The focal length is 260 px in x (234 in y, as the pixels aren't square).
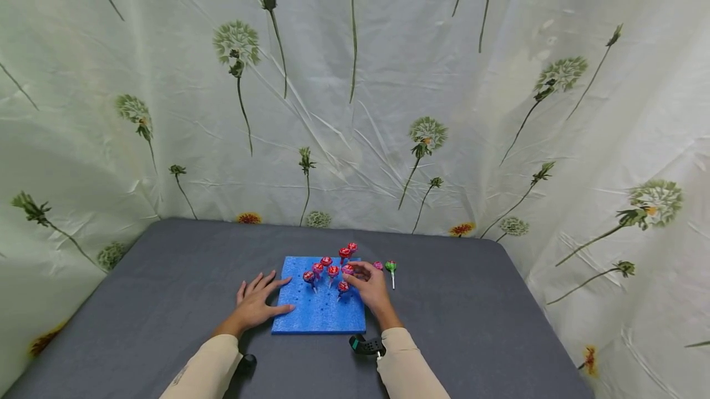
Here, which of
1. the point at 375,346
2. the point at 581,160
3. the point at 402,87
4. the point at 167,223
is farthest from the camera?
the point at 167,223

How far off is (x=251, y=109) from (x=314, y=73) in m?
0.15

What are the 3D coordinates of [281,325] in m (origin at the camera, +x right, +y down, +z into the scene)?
(-0.153, 0.274, 0.511)

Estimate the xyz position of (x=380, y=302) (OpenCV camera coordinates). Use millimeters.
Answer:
(41, 221, 503)

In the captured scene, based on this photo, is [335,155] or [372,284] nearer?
[372,284]

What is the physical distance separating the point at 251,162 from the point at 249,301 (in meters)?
0.34

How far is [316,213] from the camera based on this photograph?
72.5 centimetres

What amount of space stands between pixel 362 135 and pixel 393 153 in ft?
0.29

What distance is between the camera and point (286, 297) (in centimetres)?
55.7

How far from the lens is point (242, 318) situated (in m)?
0.47

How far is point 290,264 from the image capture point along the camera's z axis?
0.63 meters

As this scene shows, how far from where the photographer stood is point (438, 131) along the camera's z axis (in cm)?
56.4

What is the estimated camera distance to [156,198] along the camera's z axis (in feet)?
2.22

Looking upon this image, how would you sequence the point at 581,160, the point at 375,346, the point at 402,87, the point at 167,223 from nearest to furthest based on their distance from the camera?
1. the point at 375,346
2. the point at 402,87
3. the point at 581,160
4. the point at 167,223

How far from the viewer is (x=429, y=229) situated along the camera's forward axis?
771 millimetres

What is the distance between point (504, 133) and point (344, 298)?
21.79 inches

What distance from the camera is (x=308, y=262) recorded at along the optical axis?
2.107ft

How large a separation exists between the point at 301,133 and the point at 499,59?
412mm

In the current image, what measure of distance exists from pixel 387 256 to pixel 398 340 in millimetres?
285

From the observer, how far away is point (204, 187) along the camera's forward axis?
0.65 meters

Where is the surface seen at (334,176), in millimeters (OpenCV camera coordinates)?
(-60, -64, 645)

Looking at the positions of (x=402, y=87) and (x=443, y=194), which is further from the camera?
(x=443, y=194)
